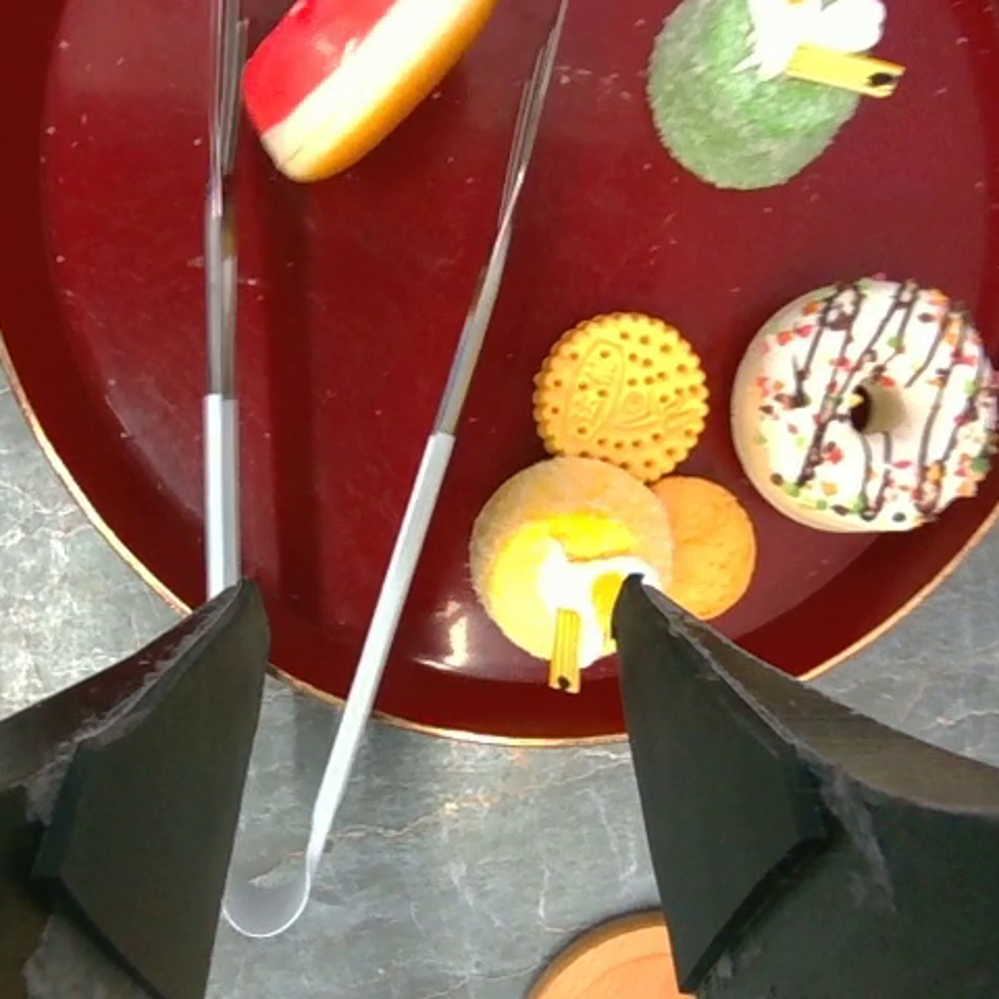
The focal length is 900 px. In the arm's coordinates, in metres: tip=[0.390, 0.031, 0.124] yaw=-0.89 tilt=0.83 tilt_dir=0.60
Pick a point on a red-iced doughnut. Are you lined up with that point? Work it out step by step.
Red-iced doughnut: at (352, 61)
Going straight down, the gripper lands at: (415, 546)
Gap right in the picture ≈ -0.015 m
Gap up in the picture ≈ 0.112 m
Picture right, in the arm's axes = (cos(yaw), sin(yaw)) = (cos(-0.89), sin(-0.89)) = (0.629, -0.777)
Picture up, in the arm's axes = (-sin(yaw), cos(yaw)) = (0.777, 0.629)
Move = gap right × picture right + gap up × picture up = -0.015 × (0.629, -0.777) + 0.112 × (0.777, 0.629) = (0.078, 0.082) m
Goal = tip + move = (0.390, 0.031) + (0.078, 0.082) = (0.468, 0.113) m
Distance to move = √(0.078² + 0.082²) = 0.113 m
Lined up (within 0.02 m)? 0.113 ≥ 0.02, so no
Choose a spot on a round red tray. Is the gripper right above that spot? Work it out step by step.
Round red tray: at (952, 196)
Going straight down, the gripper lands at: (415, 546)
Gap right in the picture ≈ 0.157 m
Gap up in the picture ≈ 0.099 m
Picture right, in the arm's axes = (cos(yaw), sin(yaw)) = (cos(-0.89), sin(-0.89)) = (0.629, -0.777)
Picture up, in the arm's axes = (-sin(yaw), cos(yaw)) = (0.777, 0.629)
Move = gap right × picture right + gap up × picture up = 0.157 × (0.629, -0.777) + 0.099 × (0.777, 0.629) = (0.176, -0.060) m
Goal = tip + move = (0.390, 0.031) + (0.176, -0.060) = (0.566, -0.029) m
Distance to move = √(0.176² + (-0.060)²) = 0.186 m
Lined up (within 0.02 m)? 0.186 ≥ 0.02, so no
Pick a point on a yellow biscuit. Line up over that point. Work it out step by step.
Yellow biscuit: at (621, 400)
Going straight down, the gripper lands at: (415, 546)
Gap right in the picture ≈ 0.057 m
Gap up in the picture ≈ 0.039 m
Picture right, in the arm's axes = (cos(yaw), sin(yaw)) = (cos(-0.89), sin(-0.89)) = (0.629, -0.777)
Picture up, in the arm's axes = (-sin(yaw), cos(yaw)) = (0.777, 0.629)
Move = gap right × picture right + gap up × picture up = 0.057 × (0.629, -0.777) + 0.039 × (0.777, 0.629) = (0.066, -0.020) m
Goal = tip + move = (0.390, 0.031) + (0.066, -0.020) = (0.456, 0.011) m
Distance to move = √(0.066² + (-0.020)²) = 0.069 m
Lined up already (within 0.02 m)? 0.069 ≥ 0.02, so no
